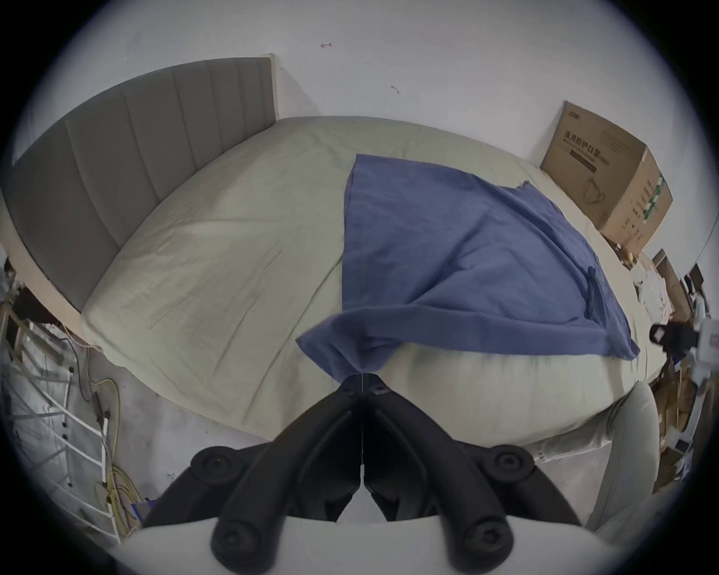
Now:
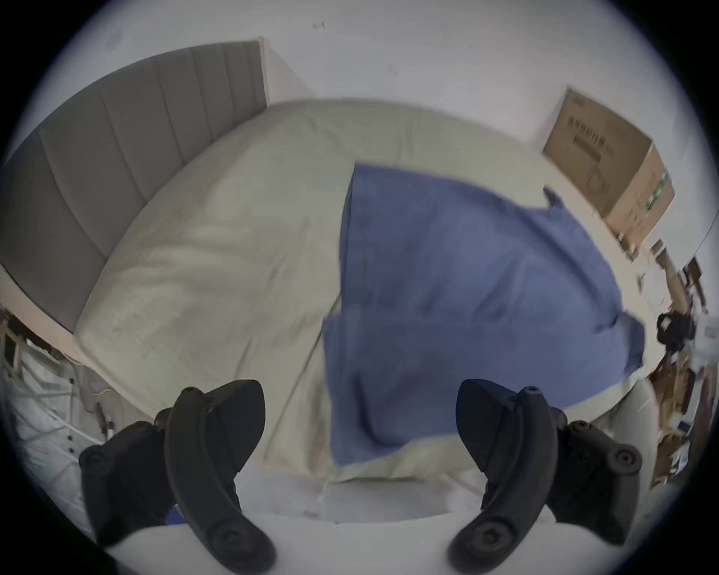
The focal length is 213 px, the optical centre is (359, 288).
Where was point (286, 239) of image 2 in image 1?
[285, 233]
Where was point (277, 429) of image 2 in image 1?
[258, 391]
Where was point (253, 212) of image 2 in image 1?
[257, 212]
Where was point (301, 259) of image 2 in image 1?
[296, 250]
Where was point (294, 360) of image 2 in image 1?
[281, 330]
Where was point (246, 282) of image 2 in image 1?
[247, 267]
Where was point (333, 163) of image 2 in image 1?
[332, 173]
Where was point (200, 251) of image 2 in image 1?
[209, 242]
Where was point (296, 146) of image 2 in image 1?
[299, 158]
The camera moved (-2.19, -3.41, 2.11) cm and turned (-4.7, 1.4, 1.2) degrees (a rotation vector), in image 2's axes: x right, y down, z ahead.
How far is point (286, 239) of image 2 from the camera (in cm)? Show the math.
In image 1: (285, 233)
Lens distortion: small
Without the rotation = (285, 233) rotated by (4.7, -1.4, -1.2) degrees = (276, 215)
Disparity in y = 215 - 239 = -24 px
Pixels from centre = 215 - 288 = -73 px
Depth = (focal length * move down - pixels from centre * move ahead) / disparity = (213 * (-3.41) - (-73) * 2.11) / (-24) = (-726.33 - (-154.03)) / (-24) = -572.3 / (-24) = 23.8 cm
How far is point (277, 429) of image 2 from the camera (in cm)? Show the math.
In image 1: (258, 391)
Lens distortion: too large to triangulate
Depth ≈ 13.4 cm
